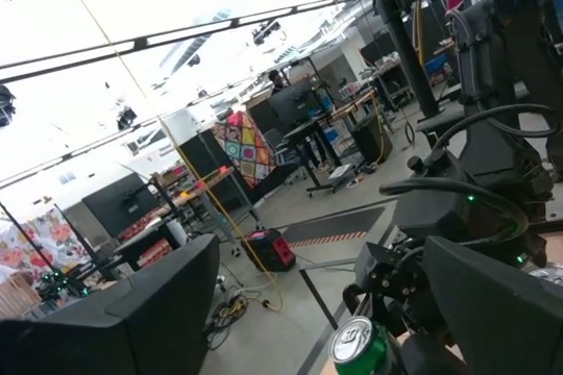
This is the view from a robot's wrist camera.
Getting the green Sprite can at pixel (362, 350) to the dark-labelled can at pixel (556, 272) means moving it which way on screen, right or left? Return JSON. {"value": "right"}
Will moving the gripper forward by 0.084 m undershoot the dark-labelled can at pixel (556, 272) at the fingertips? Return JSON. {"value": true}
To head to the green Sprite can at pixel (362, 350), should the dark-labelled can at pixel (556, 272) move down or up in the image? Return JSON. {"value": "down"}
